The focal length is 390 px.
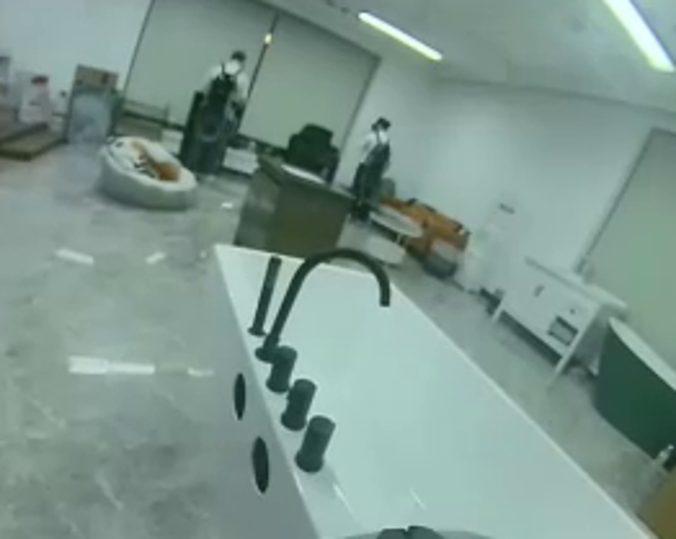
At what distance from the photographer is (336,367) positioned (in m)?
1.591

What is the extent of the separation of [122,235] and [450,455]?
99.76 inches

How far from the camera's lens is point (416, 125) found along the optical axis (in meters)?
6.439

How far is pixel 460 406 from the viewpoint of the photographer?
1.126m

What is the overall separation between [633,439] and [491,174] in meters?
3.686

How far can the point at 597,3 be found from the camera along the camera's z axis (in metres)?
2.462

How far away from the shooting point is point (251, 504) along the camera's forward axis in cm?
71.8

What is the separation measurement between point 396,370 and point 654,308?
3.064 meters

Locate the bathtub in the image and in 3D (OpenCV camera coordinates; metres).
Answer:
(383,411), at (0.164, 0.531, 1.389)

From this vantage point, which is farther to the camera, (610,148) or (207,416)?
(610,148)

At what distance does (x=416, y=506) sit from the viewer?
1.072m

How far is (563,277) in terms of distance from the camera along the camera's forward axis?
10.612 ft

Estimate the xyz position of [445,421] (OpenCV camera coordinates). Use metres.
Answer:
(0.340, 0.486, 1.153)

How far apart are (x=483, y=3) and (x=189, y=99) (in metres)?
4.221

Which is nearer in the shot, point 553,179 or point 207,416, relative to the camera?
point 207,416

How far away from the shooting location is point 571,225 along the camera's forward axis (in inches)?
149.74

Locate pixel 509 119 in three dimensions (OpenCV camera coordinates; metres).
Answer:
(2.193, -2.045, 4.812)
